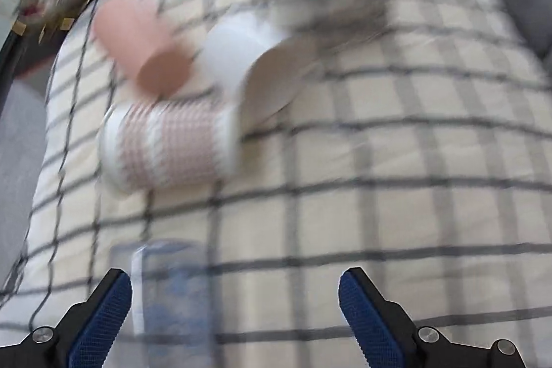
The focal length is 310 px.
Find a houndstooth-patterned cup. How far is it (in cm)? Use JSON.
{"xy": [165, 144], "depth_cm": 19.3}
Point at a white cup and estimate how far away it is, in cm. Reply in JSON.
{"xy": [259, 66], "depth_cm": 18.6}
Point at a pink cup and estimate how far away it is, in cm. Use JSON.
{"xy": [127, 25], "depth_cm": 23.7}
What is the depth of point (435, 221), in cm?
18.2
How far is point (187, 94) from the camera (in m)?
0.269
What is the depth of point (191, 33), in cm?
29.2
